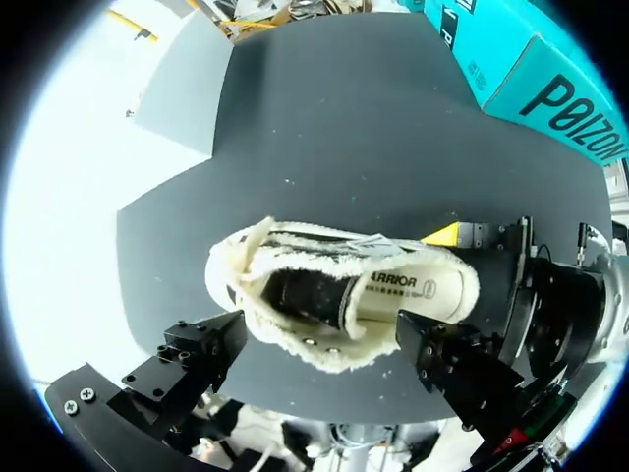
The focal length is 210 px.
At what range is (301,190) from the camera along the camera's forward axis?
21.6cm

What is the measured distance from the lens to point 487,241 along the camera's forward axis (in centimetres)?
12.8

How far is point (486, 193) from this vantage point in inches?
6.65

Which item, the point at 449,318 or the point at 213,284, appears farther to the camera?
the point at 213,284

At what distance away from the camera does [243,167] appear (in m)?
0.23

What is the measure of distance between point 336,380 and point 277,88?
15.20 inches

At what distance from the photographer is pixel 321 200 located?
0.21m

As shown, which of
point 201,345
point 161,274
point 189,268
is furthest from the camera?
point 161,274

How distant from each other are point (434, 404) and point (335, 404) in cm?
13.3

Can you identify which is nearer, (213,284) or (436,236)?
(436,236)

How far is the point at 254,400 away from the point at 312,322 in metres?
0.23

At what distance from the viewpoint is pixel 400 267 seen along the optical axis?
6.72 inches

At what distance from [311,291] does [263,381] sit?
195 millimetres

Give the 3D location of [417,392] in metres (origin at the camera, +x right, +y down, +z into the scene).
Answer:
(0.114, 0.183, 0.187)

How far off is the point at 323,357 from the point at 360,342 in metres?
0.03

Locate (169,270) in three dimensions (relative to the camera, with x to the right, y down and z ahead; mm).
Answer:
(-253, 45, 271)

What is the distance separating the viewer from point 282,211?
22.1 centimetres

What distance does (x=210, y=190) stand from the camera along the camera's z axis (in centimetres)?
24.5

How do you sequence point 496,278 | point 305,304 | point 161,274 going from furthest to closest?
point 161,274 → point 496,278 → point 305,304

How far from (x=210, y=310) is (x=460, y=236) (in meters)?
0.30

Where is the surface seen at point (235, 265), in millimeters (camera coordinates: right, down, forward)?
(-65, 16, 142)

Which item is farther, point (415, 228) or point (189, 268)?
point (189, 268)

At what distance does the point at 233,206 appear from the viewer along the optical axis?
23.6 centimetres
